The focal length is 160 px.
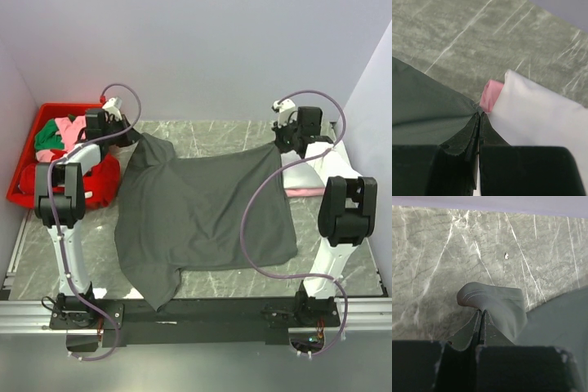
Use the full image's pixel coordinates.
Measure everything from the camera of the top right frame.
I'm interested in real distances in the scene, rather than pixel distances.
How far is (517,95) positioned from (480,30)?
13.2cm

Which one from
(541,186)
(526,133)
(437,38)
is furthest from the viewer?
(437,38)

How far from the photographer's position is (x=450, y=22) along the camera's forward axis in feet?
0.88

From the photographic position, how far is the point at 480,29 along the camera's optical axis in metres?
0.28

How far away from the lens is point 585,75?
303mm

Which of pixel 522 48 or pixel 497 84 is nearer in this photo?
pixel 497 84

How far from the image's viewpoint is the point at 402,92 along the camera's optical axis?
25.3 cm

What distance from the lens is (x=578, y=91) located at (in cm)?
30.0

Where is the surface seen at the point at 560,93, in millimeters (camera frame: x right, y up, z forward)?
(128, 9, 294)

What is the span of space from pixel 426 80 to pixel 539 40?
0.21 metres

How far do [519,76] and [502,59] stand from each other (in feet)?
0.16

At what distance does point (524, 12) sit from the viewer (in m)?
0.29

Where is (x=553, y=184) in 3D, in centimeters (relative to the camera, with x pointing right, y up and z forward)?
(1.2, -1.6, 2.9)

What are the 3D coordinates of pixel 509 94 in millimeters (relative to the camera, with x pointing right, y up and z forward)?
(29, 5, 241)

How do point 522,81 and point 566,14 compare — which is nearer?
point 522,81

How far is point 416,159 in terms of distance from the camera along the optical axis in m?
0.03

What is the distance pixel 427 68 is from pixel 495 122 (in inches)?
5.54

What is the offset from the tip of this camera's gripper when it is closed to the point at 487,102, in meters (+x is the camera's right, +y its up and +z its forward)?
(0.005, 0.011, 0.101)

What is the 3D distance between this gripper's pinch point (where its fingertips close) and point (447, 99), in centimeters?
13.0

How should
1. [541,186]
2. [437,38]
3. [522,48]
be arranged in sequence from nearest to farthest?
[541,186], [437,38], [522,48]

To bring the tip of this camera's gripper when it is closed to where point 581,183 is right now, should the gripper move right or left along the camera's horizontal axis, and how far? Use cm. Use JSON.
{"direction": "right", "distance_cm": 2.6}

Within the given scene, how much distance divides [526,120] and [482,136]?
165 mm

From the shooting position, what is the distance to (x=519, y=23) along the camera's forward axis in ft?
0.94

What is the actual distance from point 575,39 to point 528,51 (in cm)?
9.7

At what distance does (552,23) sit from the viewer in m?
0.30

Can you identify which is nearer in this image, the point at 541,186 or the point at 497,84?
the point at 541,186

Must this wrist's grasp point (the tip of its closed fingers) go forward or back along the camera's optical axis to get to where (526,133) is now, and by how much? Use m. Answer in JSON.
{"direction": "forward", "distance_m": 0.092}
